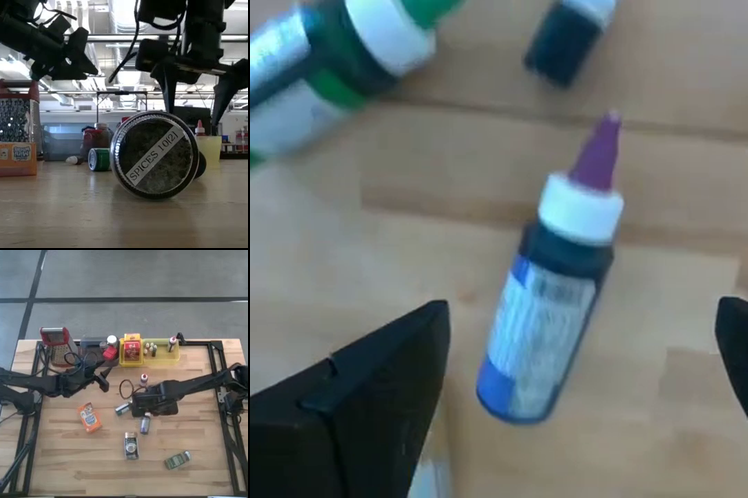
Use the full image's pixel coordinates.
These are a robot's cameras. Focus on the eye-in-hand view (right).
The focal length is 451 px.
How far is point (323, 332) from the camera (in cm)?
21.9
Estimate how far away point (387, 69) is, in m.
0.14
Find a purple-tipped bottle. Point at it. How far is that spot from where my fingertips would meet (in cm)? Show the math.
Where the fingertips would meet: at (594, 322), depth ~ 10.9 cm
Purple-tipped bottle: at (550, 299), depth ~ 15.5 cm
Forward = object depth - fingertip depth = 15.5 - 10.9 = 4.6 cm
Right of the fingertips ~ -1.0 cm
Down from the fingertips ~ 0.0 cm
Distance = sqrt(forward**2 + right**2 + down**2) = sqrt(4.6**2 + (-1.0)**2 + 0.0**2) = 4.7 cm
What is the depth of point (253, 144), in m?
0.15
